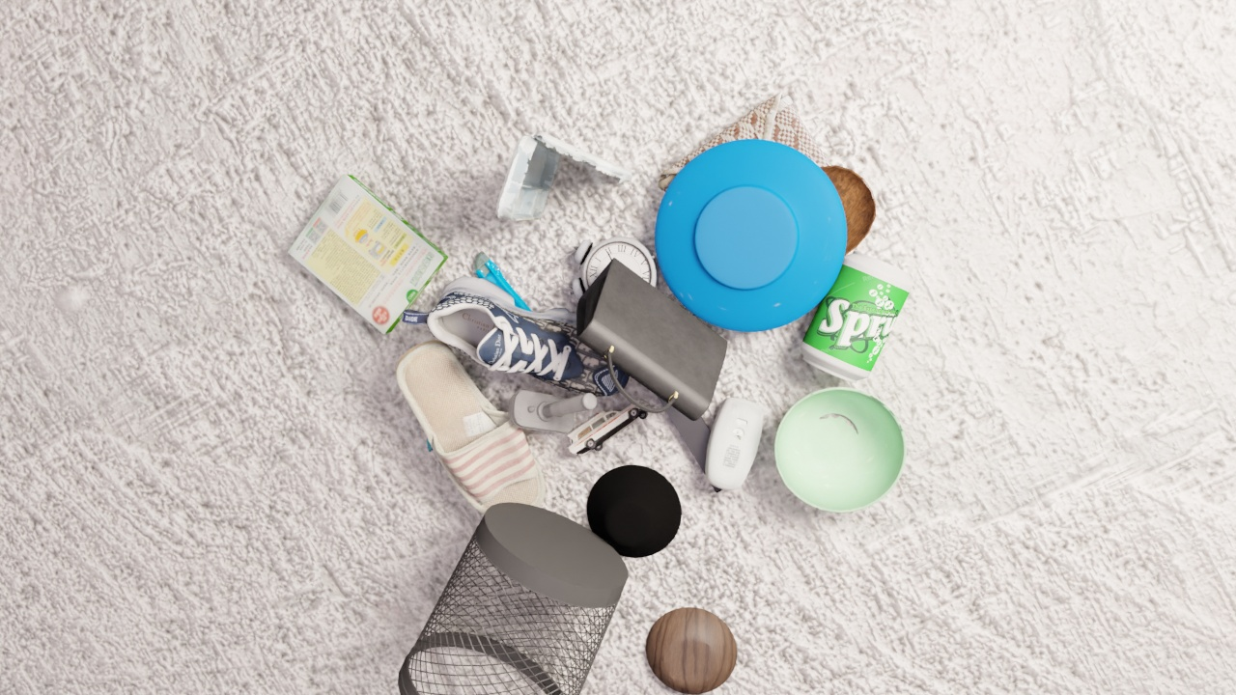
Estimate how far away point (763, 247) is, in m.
1.016
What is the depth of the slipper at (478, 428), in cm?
110.9
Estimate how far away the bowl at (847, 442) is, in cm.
106.5
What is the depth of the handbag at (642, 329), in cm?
100.0
